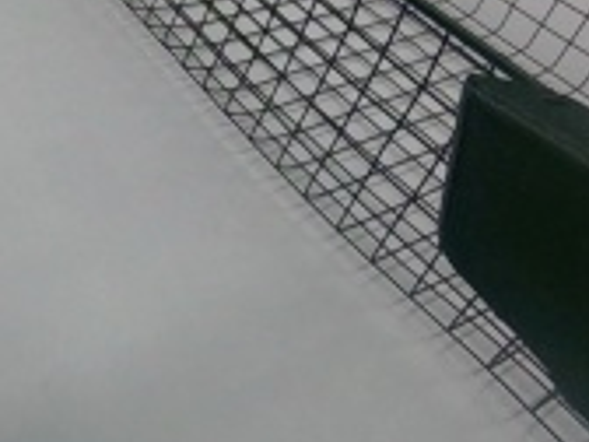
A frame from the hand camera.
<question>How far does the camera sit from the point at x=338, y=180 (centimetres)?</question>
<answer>23.1 centimetres.</answer>
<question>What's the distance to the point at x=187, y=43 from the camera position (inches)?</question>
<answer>11.0 inches.</answer>
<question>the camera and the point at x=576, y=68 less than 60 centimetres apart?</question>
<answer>Yes.</answer>
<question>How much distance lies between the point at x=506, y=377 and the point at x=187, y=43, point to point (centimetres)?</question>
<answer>15.3 centimetres.</answer>
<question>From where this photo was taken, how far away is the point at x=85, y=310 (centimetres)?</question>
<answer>18.9 centimetres.</answer>
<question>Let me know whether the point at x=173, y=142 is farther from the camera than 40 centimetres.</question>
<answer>No.</answer>
